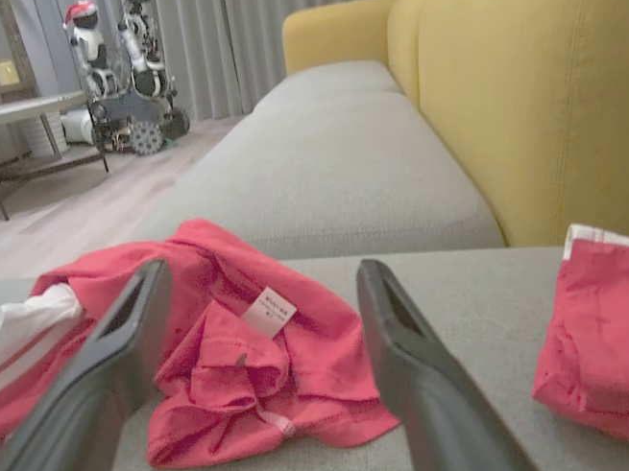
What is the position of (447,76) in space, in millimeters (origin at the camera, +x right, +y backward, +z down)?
(282, -1062, -344)

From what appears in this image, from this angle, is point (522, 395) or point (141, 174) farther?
point (141, 174)

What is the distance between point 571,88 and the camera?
1.722ft

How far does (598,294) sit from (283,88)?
1.89 meters

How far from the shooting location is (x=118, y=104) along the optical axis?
2948 mm

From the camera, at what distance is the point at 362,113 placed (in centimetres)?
122.4

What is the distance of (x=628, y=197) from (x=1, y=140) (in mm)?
3459

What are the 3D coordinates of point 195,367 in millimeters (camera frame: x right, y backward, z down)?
(-73, -283, 81)

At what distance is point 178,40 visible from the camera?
3.54 m

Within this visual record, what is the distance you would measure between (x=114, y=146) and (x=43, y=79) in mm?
1199

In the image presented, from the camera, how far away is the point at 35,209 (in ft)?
6.84

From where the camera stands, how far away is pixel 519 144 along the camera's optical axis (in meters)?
0.62

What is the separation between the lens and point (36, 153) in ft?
10.43

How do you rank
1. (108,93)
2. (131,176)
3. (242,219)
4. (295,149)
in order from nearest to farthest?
(242,219), (295,149), (131,176), (108,93)

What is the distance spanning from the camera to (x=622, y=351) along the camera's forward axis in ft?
0.81

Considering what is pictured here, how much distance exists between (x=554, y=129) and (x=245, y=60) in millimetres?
3348

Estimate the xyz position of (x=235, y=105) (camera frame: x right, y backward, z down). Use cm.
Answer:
(-62.4, -370.6, -103.2)

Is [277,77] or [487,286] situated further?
[277,77]

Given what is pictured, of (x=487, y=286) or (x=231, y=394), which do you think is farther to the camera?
(x=487, y=286)

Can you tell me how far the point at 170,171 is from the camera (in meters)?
2.37

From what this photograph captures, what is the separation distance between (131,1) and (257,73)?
1131mm

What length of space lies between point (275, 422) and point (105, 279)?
13.0cm

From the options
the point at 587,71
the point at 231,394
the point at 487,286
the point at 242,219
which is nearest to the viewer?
the point at 231,394
